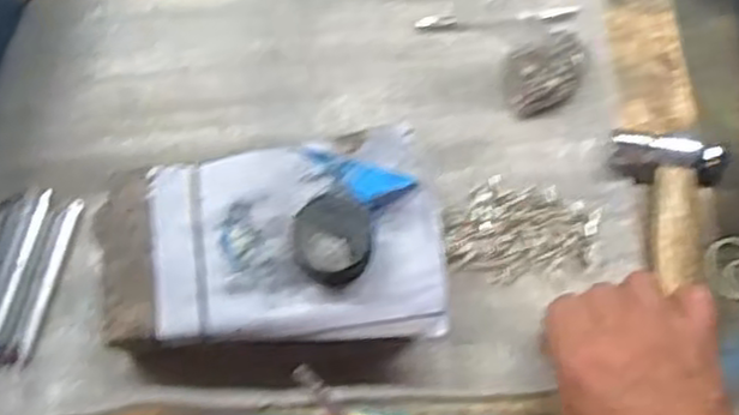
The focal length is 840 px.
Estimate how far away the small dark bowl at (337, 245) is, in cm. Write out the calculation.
Edges: (333, 189), (333, 288)
Physical span ~ 4.7 cm
Apparent span = 288 - 189 = 99 px
Depth = focal length * physical span / apparent span = 840 * 4.7 / 99 = 39.9 cm
